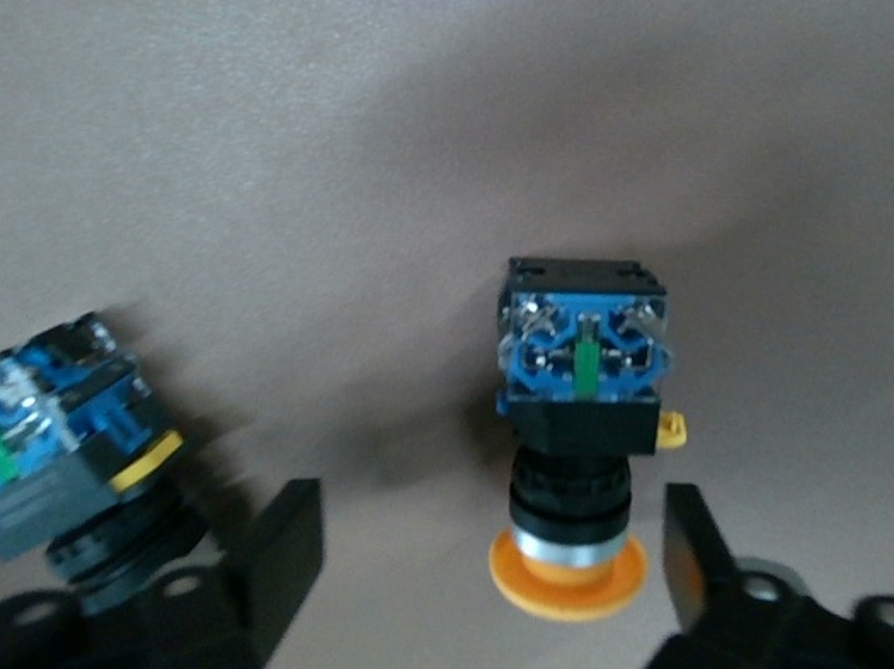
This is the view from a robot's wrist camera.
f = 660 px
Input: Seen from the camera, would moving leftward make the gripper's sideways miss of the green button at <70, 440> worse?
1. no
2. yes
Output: 1
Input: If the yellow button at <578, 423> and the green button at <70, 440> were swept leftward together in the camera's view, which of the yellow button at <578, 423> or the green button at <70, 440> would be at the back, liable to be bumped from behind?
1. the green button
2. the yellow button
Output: 2
